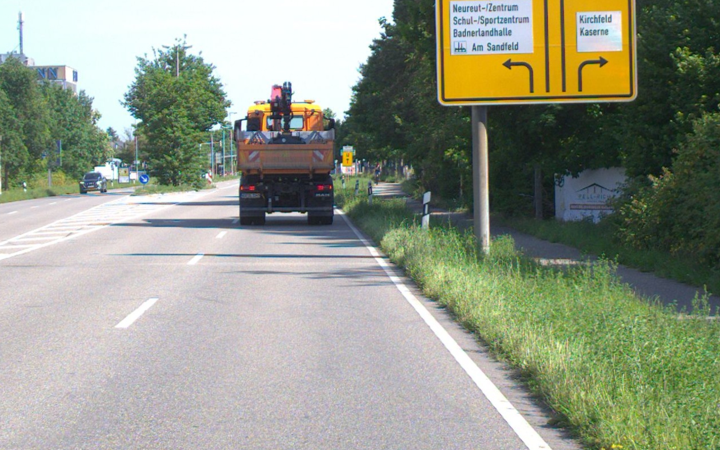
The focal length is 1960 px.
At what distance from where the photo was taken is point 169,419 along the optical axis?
11.5m

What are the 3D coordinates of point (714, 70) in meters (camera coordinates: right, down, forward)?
(6.11, -2.66, 33.92)

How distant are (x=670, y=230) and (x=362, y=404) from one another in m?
20.2

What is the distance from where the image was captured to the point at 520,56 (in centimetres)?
3171

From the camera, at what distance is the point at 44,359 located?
594 inches

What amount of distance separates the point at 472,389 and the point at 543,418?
4.55ft

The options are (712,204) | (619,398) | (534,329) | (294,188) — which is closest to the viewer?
(619,398)

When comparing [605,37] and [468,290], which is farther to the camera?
[605,37]

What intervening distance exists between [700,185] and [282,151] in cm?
2066

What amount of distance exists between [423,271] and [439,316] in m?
7.77

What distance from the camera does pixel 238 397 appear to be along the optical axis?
1269 centimetres

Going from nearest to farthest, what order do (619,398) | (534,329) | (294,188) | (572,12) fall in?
(619,398) < (534,329) < (572,12) < (294,188)

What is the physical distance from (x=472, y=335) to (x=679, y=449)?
837 cm

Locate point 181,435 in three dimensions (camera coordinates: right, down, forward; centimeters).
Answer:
(-100, 117, 1097)

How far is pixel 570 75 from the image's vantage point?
31.7 meters

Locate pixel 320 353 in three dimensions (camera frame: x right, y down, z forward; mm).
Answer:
(-315, 1024, 15772)

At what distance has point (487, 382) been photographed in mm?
13646

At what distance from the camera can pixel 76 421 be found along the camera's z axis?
1144 cm

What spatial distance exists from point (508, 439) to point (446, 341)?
609cm

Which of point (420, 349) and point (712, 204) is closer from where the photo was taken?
point (420, 349)

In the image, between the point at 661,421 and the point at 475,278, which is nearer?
the point at 661,421

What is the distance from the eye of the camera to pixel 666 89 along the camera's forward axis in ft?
116

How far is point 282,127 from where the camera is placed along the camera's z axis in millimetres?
53780
